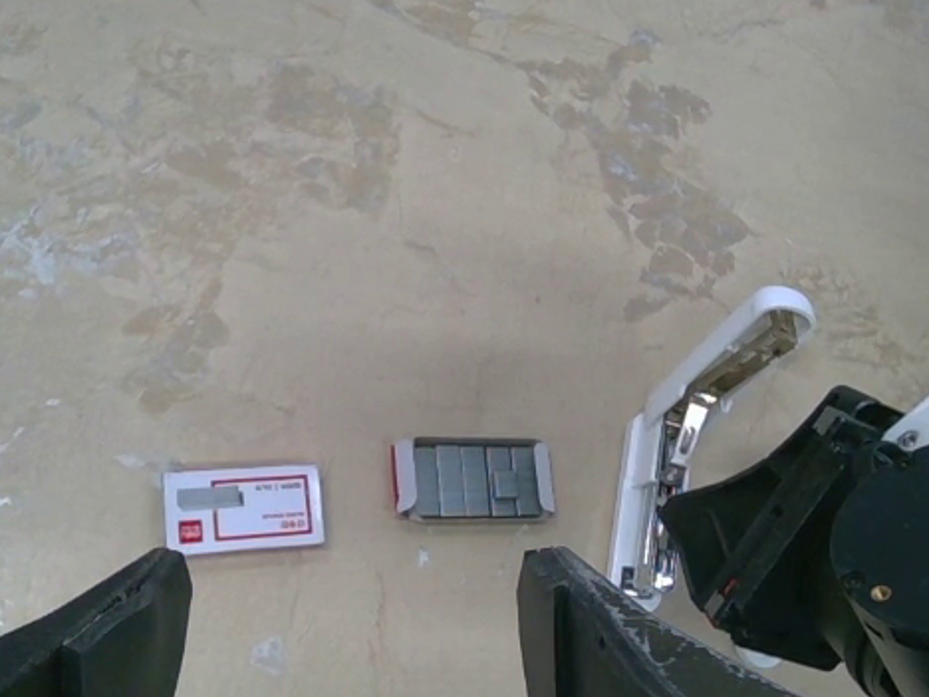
does the gripper need to shift left to line up with the small box at (237, 509)
Answer yes or no.
Answer: yes
Looking down the gripper's axis, how far ahead of the tips is the small box at (237, 509)?
Answer: The small box at (237, 509) is 0.143 meters ahead.
